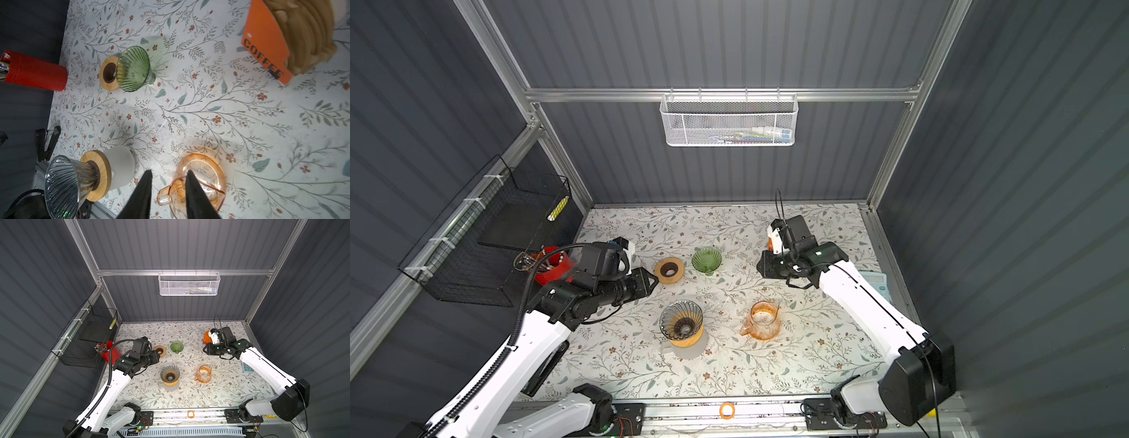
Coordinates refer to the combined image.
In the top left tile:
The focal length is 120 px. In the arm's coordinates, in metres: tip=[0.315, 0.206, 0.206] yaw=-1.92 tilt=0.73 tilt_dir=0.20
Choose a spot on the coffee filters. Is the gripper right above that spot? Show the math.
Coffee filters: at (306, 37)
Spot straight below the gripper: (204, 142)
Gap right in the picture ≈ 0.145 m
Gap up in the picture ≈ 0.142 m
Picture right, in the arm's axes = (cos(yaw), sin(yaw)) = (cos(-1.92), sin(-1.92)) = (-0.342, -0.940)
Picture up, in the arm's axes = (-sin(yaw), cos(yaw)) = (0.940, -0.342)
Move = gap right × picture right + gap up × picture up = 0.145 × (-0.342, -0.940) + 0.142 × (0.940, -0.342) = (0.084, -0.185) m
Target = tip + move = (0.315, 0.206) + (0.084, -0.185) = (0.399, 0.021) m
Length of the move = √(0.084² + (-0.185)²) = 0.203 m
Lined up (within 0.02 m)? 0.203 ≥ 0.02, so no
